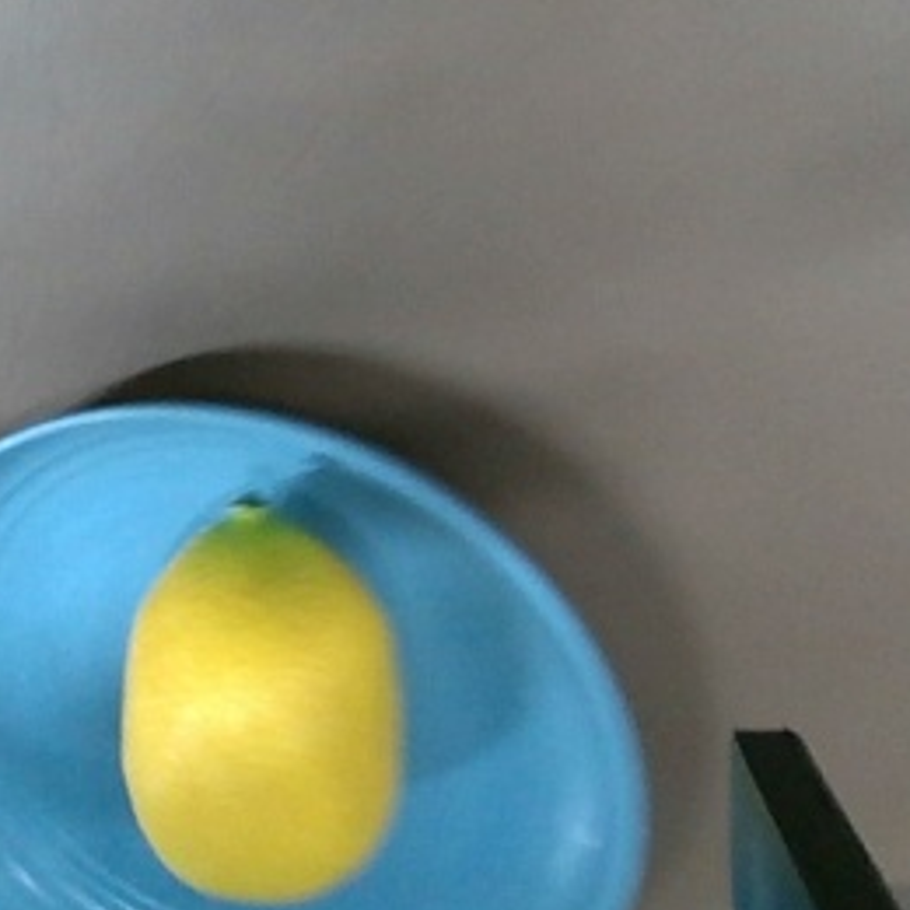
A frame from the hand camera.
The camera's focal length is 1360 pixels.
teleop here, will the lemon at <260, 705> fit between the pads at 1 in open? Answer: No.
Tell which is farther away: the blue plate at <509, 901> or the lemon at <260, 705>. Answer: The blue plate.
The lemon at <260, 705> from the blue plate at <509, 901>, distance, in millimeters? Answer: 103 mm.
